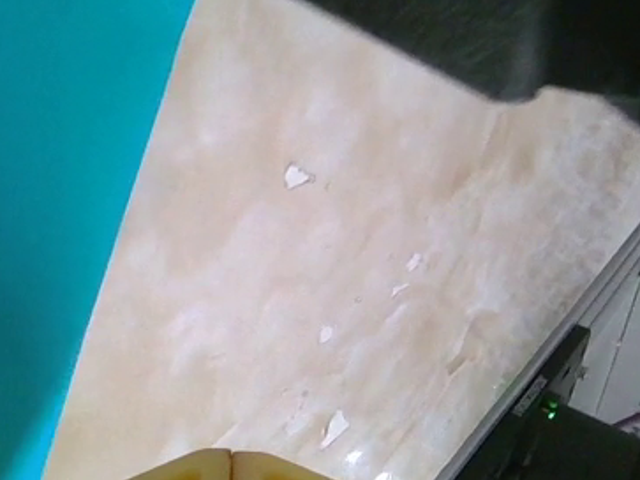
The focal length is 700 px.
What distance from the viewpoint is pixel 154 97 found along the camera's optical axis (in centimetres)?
10.9

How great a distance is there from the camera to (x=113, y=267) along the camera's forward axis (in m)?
0.12

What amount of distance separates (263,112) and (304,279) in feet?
0.16

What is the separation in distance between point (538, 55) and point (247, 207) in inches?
3.38

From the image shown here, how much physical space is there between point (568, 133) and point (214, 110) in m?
0.24

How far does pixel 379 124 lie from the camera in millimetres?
175

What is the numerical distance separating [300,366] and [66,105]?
10.7 centimetres

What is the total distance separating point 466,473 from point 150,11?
328 mm

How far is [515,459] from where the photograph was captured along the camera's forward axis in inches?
16.36

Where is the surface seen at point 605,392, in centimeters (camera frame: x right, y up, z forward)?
(29.1, -15.7, 75.8)

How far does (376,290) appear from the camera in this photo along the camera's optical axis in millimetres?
208

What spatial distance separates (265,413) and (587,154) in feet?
0.83

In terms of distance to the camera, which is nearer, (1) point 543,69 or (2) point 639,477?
(1) point 543,69

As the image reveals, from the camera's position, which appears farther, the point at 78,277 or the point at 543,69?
the point at 78,277

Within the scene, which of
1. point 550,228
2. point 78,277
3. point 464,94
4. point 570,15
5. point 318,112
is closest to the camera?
point 570,15

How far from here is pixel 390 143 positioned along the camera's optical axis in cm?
18.3

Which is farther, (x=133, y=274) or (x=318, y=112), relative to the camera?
(x=318, y=112)

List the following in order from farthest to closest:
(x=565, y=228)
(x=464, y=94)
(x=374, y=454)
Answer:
(x=565, y=228), (x=374, y=454), (x=464, y=94)

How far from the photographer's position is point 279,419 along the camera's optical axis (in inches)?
7.23

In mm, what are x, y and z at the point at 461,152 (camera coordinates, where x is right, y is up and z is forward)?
(44, 27, 225)

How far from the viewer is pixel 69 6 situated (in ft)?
0.30

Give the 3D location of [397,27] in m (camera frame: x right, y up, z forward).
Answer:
(0.006, 0.018, 0.059)

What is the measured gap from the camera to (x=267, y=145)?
0.14m
